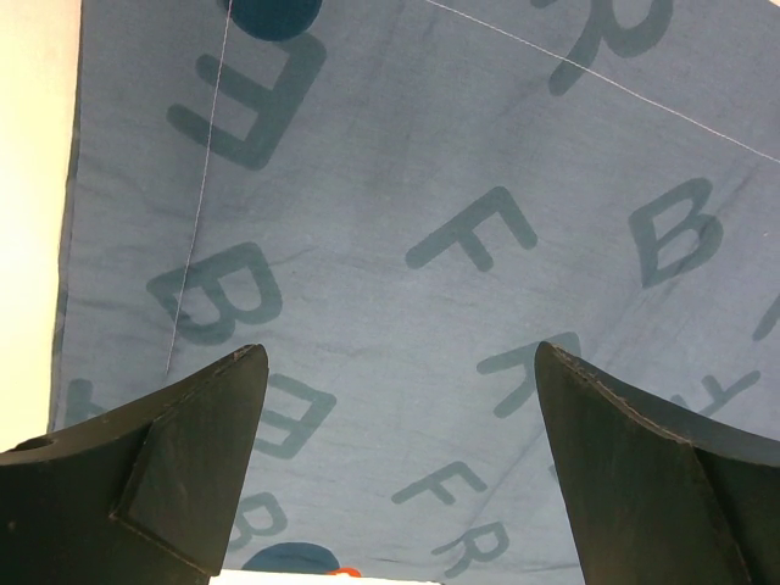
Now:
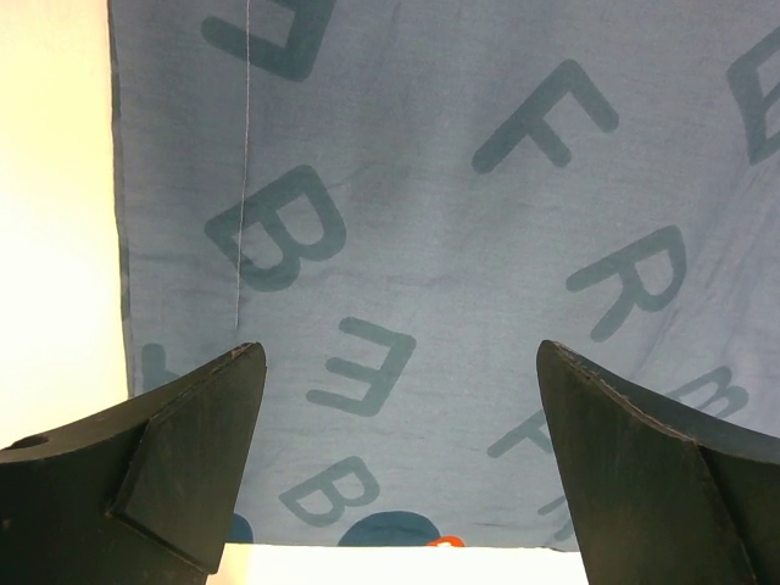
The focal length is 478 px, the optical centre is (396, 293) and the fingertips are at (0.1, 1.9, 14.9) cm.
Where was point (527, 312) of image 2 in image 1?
[440, 386]
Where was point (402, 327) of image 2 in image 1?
[325, 387]
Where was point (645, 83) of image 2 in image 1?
[562, 215]
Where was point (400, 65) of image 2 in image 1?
[349, 170]
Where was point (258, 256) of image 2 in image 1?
[196, 313]
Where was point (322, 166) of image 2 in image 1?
[267, 245]
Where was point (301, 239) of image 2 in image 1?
[239, 305]
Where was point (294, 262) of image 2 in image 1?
[229, 323]
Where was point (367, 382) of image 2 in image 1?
[287, 430]
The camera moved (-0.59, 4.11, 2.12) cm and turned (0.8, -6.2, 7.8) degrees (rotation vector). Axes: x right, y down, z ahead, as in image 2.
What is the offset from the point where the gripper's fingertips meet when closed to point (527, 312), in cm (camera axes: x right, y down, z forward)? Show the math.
Match in image 1: (440, 386)
Lens distortion: small
Corrected for the turn = (440, 386) rotated by (-0.8, 6.2, -7.8) degrees = (506, 384)
Shift in y = 384 - 312 = 72 px
Pixels from centre = 384 - 293 = 91 px
Depth = (focal length * move down - pixels from centre * move ahead) / shift = (478 * 4.11 - 91 * 2.12) / 72 = (1964.58 - 192.92) / 72 = 1771.66 / 72 = 24.6 cm
Right of the camera = (x - centre x) * depth / focal length = (527 - 396) * 24.6 / 478 = 6.7 cm
Down from the camera = (y - centre y) * depth / focal length = (312 - 293) * 24.6 / 478 = 1.0 cm
From the fingertips = (right, down, depth) - fingertips = (6.7, 1.0, 24.6) - (0.1, 1.9, 14.9) = (6.6, -0.9, 9.7) cm
If I closed now, would that point be between the fingertips? no
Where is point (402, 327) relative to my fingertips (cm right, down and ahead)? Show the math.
Match in image 1: (325, 387)
Lens distortion: small
Corrected for the turn = (325, 387) rotated by (-0.8, 6.2, -7.8) degrees = (391, 398)
Shift in y = 398 - 327 = 71 px
Pixels from centre = 398 - 293 = 105 px
Depth = (focal length * move down - pixels from centre * move ahead) / shift = (478 * 4.11 - 105 * 2.12) / 71 = (1964.58 - 222.6) / 71 = 1741.98 / 71 = 24.5 cm
Right of the camera = (x - centre x) * depth / focal length = (402 - 396) * 24.5 / 478 = 0.3 cm
Down from the camera = (y - centre y) * depth / focal length = (327 - 293) * 24.5 / 478 = 1.7 cm
From the fingertips = (right, down, depth) - fingertips = (0.3, 1.7, 24.5) - (0.1, 1.9, 14.9) = (0.2, -0.2, 9.6) cm
If I closed now, would that point be between the fingertips? no
